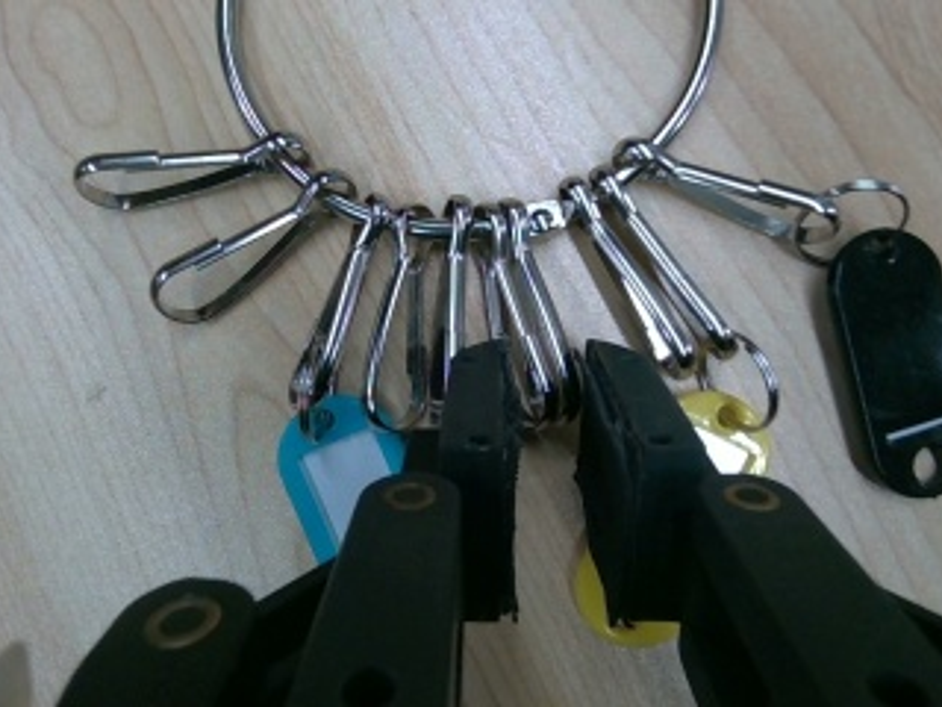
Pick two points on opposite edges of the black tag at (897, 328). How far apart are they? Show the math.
Physical size ≈ 4.7 cm
Edges: (874, 230), (936, 494)
Size in pixels = √((936 − 874)² + (494 − 230)²) = 271 px
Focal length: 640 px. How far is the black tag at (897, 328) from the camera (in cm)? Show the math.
Distance = focal length × physical size ÷ size in pixels = 640 × 4.7 ÷ 271 = 11.1 cm
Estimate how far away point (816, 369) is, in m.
0.113
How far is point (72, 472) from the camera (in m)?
0.113
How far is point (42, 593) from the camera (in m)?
0.113
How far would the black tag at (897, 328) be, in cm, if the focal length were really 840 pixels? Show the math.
Distance = focal length × physical size ÷ size in pixels = 840 × 4.7 ÷ 271 = 14.6 cm
